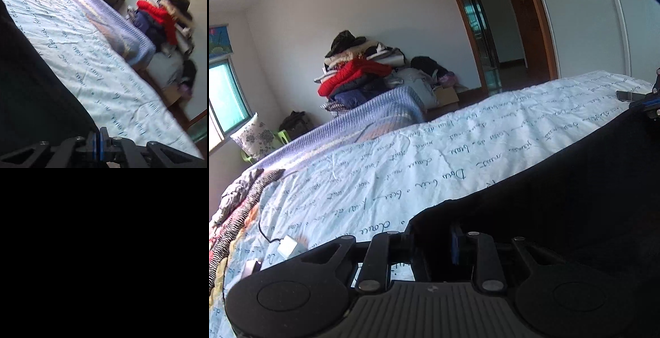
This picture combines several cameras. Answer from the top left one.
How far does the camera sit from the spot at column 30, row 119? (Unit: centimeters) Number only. 17.3
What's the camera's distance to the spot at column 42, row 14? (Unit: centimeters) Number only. 42.9
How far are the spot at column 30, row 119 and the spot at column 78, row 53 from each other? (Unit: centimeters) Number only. 26.1
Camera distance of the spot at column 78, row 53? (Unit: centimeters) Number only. 40.4
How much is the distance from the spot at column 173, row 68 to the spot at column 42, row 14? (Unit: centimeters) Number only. 175.2
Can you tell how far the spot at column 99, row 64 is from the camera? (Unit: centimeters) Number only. 43.4
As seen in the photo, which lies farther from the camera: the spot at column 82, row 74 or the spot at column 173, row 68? spot at column 173, row 68
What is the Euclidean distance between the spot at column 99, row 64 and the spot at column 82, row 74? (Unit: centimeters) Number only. 9.6
